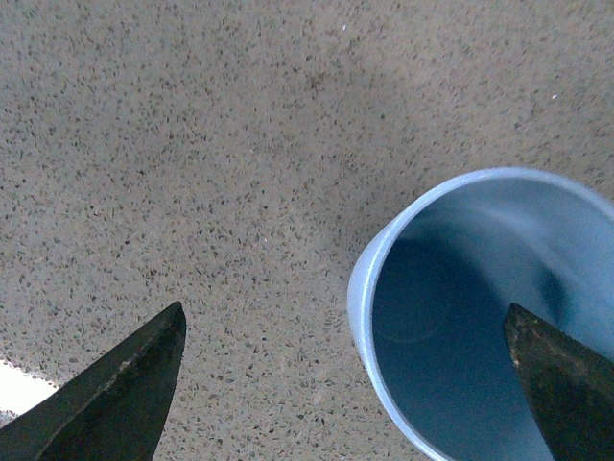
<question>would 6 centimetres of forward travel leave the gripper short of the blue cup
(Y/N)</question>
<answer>N</answer>
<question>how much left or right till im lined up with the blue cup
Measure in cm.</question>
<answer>About 6.4 centimetres to the right, I think.</answer>
